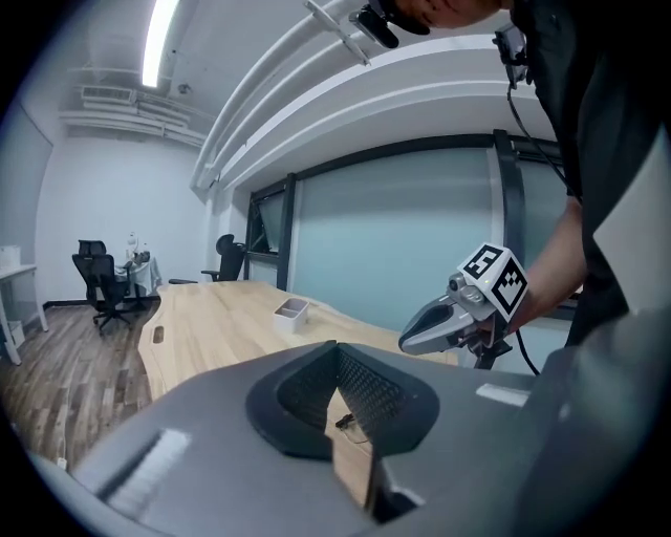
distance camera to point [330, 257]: 130 centimeters
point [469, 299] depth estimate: 17 centimeters
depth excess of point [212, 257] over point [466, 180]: 158 centimeters
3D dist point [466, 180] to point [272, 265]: 200 centimeters
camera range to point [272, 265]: 187 centimeters
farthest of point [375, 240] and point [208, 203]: point [208, 203]
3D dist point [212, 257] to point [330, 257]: 225 centimeters
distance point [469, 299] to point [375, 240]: 92 centimeters
